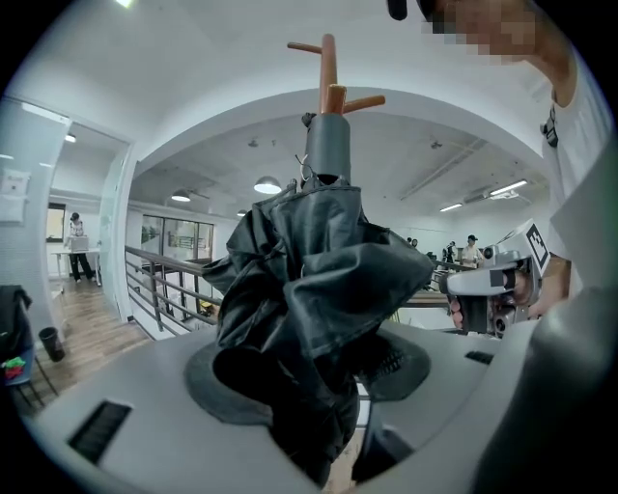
Estimate how far from the lens the surface at <402, 159> is. Measure in centimetres. Answer: 298
Is the separation between the surface at <213, 186> and the camera under 200 centimeters? True or false? Answer: False
Which is closer to the camera if you compare the surface at <383, 205> and the surface at <226, 127>? Answer: surface at <226, 127>
farther from camera: the surface at <443, 215> or the surface at <407, 165>? Answer: surface at <443, 215>
What's the camera's distance to the surface at <438, 243>? Measure in centimetres. Answer: 489
how far the surface at <226, 127> from the surface at <407, 165>
Measure in centimetres. Answer: 416
Report the point-to-point distance between the surface at <402, 159> and the surface at <443, 215>. Measure in centimetres. Answer: 389
